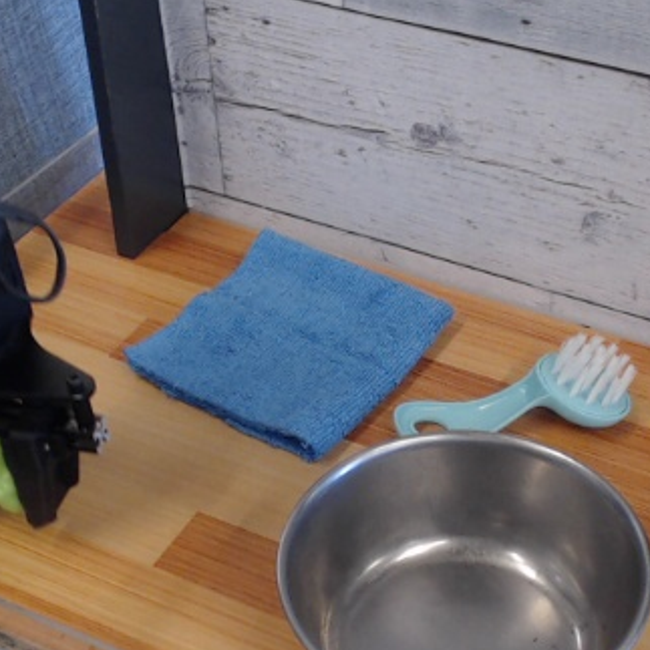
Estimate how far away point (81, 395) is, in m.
0.412
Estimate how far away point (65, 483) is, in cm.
46.3
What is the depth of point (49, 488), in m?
0.436
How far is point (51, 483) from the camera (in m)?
0.435
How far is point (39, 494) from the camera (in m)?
0.438
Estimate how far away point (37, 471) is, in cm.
42.9
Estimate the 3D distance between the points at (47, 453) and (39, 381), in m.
0.026
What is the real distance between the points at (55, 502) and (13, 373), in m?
0.052
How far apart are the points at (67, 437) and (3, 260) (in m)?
0.064
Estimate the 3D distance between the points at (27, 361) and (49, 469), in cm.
3.9
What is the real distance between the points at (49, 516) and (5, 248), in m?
0.098
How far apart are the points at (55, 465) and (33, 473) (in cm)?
0.8
